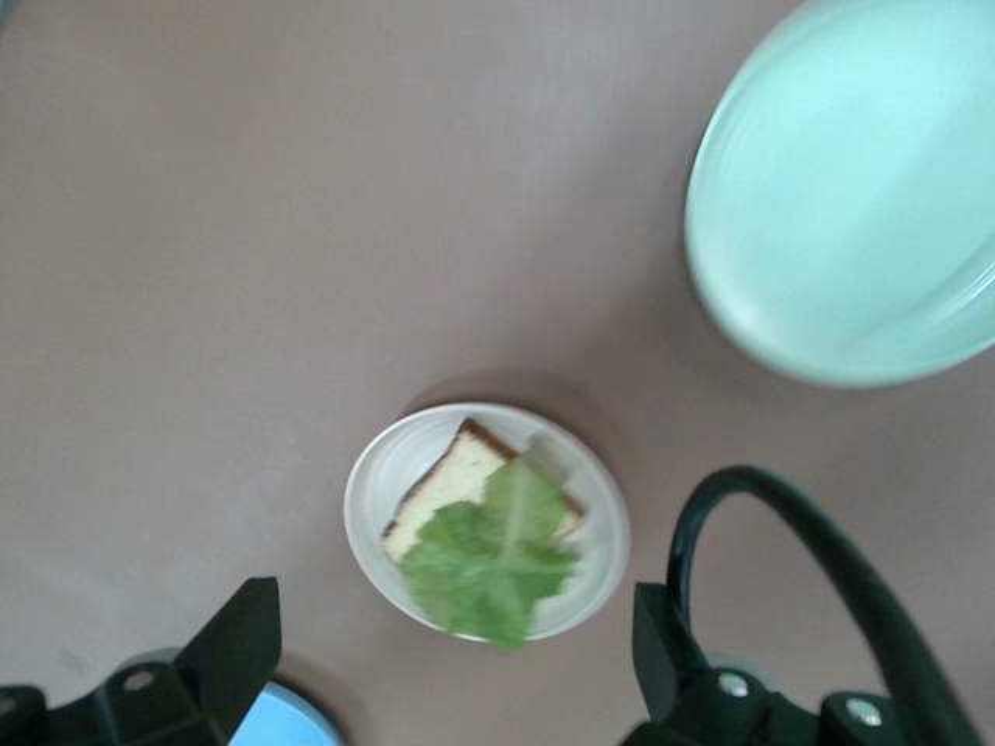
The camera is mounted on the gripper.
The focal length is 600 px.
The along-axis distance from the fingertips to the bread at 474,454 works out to 239 mm.
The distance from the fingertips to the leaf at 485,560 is 277 mm.
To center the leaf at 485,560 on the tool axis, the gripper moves 2 mm right and 103 mm down.
